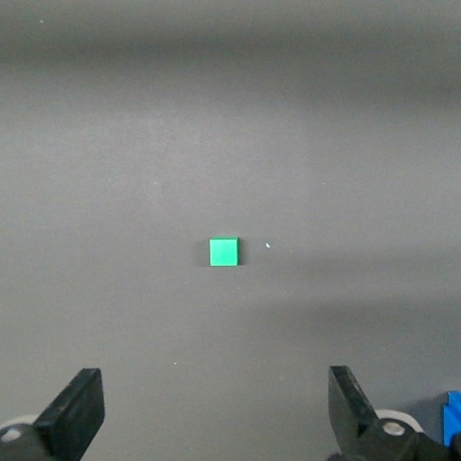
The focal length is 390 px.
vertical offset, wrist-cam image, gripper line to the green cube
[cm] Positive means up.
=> 2.7
